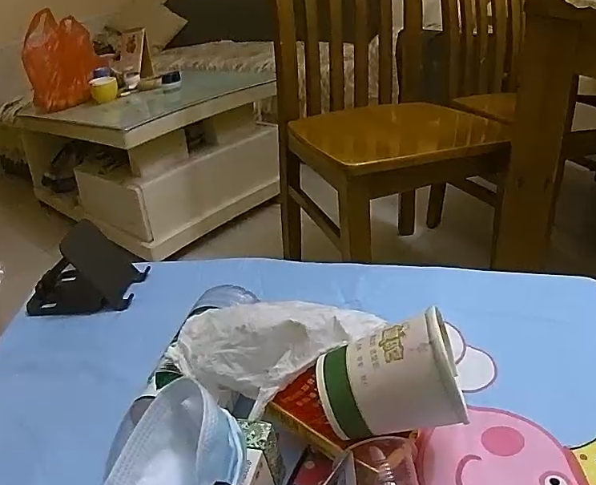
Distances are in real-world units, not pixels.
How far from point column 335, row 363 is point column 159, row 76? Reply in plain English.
Point column 335, row 363 lies at a distance from point column 159, row 76 of about 165 cm.
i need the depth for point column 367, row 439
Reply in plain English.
The distance between the lens and point column 367, row 439 is 25 cm.
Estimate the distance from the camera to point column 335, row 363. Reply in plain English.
The distance from the camera to point column 335, row 363 is 25 cm.
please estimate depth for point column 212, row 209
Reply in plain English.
Seen from the camera, point column 212, row 209 lies at a depth of 154 cm.
